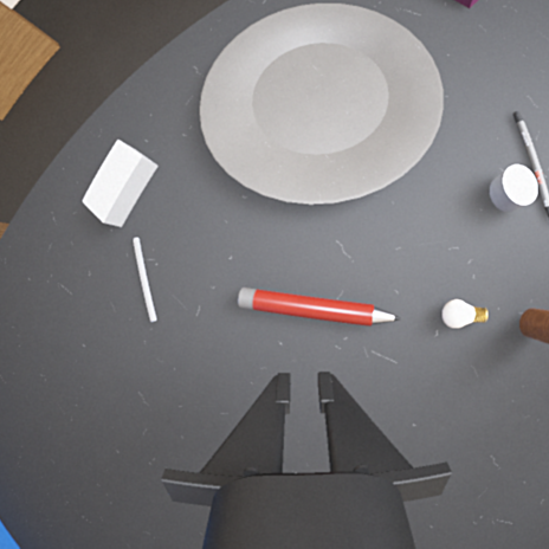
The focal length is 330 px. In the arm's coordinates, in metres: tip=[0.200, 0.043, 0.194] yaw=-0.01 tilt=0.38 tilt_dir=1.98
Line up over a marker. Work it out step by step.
Marker: pixel (314, 308)
Spot straight below the gripper: (322, 343)
Gap right in the picture: about -0.004 m
Gap up in the picture: about 0.030 m
Picture right, in the arm's axes = (cos(yaw), sin(yaw)) = (cos(-0.01), sin(-0.01)) = (1.000, -0.010)
Picture up, in the arm's axes = (-sin(yaw), cos(yaw)) = (0.010, 1.000)
Move = gap right * picture right + gap up * picture up = -0.004 * (1.000, -0.010) + 0.030 * (0.010, 1.000) = (-0.004, 0.030) m
Goal = tip + move = (0.200, 0.043) + (-0.004, 0.030) = (0.196, 0.073) m
Distance to move = sqrt((-0.004)^2 + 0.030^2) = 0.030 m
Already lined up (within 0.02 m)? 0.030 >= 0.02, so no
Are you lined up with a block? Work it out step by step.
Block: pixel (118, 183)
Spot straight below the gripper: (322, 343)
Gap right in the picture: about -0.180 m
Gap up in the picture: about 0.142 m
Picture right, in the arm's axes = (cos(yaw), sin(yaw)) = (cos(-0.01), sin(-0.01)) = (1.000, -0.010)
Picture up, in the arm's axes = (-sin(yaw), cos(yaw)) = (0.010, 1.000)
Move = gap right * picture right + gap up * picture up = -0.180 * (1.000, -0.010) + 0.142 * (0.010, 1.000) = (-0.179, 0.144) m
Goal = tip + move = (0.200, 0.043) + (-0.179, 0.144) = (0.021, 0.187) m
Distance to move = sqrt((-0.179)^2 + 0.144^2) = 0.230 m
Lined up (within 0.02 m)? 0.230 >= 0.02, so no
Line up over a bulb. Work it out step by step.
Bulb: pixel (463, 314)
Spot straight below the gripper: (322, 343)
Gap right in the picture: about 0.108 m
Gap up in the picture: about 0.023 m
Picture right, in the arm's axes = (cos(yaw), sin(yaw)) = (cos(-0.01), sin(-0.01)) = (1.000, -0.010)
Picture up, in the arm's axes = (-sin(yaw), cos(yaw)) = (0.010, 1.000)
Move = gap right * picture right + gap up * picture up = 0.108 * (1.000, -0.010) + 0.023 * (0.010, 1.000) = (0.108, 0.022) m
Goal = tip + move = (0.200, 0.043) + (0.108, 0.022) = (0.308, 0.065) m
Distance to move = sqrt(0.108^2 + 0.022^2) = 0.110 m
Already lined up (within 0.02 m)? 0.110 >= 0.02, so no
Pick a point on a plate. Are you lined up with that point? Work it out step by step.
Plate: pixel (321, 103)
Spot straight below the gripper: (322, 343)
Gap right in the picture: about 0.005 m
Gap up in the picture: about 0.205 m
Picture right, in the arm's axes = (cos(yaw), sin(yaw)) = (cos(-0.01), sin(-0.01)) = (1.000, -0.010)
Picture up, in the arm's axes = (-sin(yaw), cos(yaw)) = (0.010, 1.000)
Move = gap right * picture right + gap up * picture up = 0.005 * (1.000, -0.010) + 0.205 * (0.010, 1.000) = (0.007, 0.205) m
Goal = tip + move = (0.200, 0.043) + (0.007, 0.205) = (0.207, 0.248) m
Distance to move = sqrt(0.007^2 + 0.205^2) = 0.205 m
Lined up (within 0.02 m)? 0.205 >= 0.02, so no
